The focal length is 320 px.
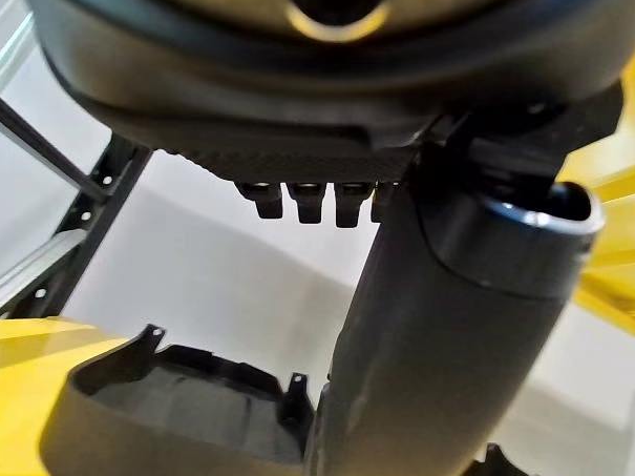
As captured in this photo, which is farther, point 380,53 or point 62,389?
point 62,389

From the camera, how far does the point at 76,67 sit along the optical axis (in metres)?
0.048

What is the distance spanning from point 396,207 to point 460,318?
0.076 feet

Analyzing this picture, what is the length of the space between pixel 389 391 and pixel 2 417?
6.90 inches

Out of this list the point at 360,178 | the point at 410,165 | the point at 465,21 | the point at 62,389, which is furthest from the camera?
the point at 62,389

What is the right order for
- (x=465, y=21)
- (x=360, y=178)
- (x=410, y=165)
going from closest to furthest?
(x=465, y=21) → (x=410, y=165) → (x=360, y=178)

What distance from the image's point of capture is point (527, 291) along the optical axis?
5.1 centimetres

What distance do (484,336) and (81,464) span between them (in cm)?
15.0

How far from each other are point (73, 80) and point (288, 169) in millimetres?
45

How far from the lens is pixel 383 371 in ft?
0.208

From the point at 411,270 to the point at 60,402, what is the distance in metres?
0.168

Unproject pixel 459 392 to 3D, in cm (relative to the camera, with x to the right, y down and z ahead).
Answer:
(2.8, 3.0, 6.1)

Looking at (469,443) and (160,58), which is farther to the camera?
(469,443)

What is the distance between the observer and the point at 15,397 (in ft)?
0.524

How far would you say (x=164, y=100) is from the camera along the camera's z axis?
51mm

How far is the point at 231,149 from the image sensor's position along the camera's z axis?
64 mm

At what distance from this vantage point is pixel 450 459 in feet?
0.224

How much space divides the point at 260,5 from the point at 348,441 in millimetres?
87

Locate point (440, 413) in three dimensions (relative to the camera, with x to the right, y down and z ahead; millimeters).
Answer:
(25, 36, 64)

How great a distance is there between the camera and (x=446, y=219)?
53 millimetres

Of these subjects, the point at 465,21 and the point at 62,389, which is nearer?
the point at 465,21

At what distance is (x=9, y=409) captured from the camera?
14.8cm

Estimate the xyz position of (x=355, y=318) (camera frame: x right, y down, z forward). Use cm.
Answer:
(0.8, 1.8, 7.1)
